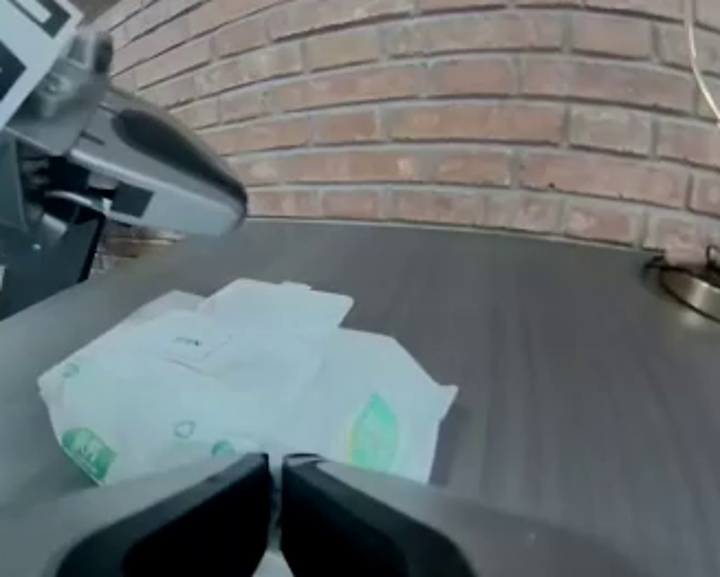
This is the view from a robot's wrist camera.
<question>Depth-wise, which is further back, pixel (399, 437) or pixel (560, 170)?</question>
<answer>pixel (560, 170)</answer>
<question>Camera distance of pixel (375, 12)? (in millimetres)</question>
<answer>404 millimetres</answer>
<question>i need the depth for pixel (333, 166)
(in millimetres)</question>
<answer>524 millimetres</answer>
<question>Pixel (232, 265) is how far from the camera? (in millimetres)</question>
<answer>392 millimetres</answer>
<question>Please tell me the depth of pixel (382, 349) as seen from the camera. (in millimetres)</question>
<answer>166 millimetres</answer>
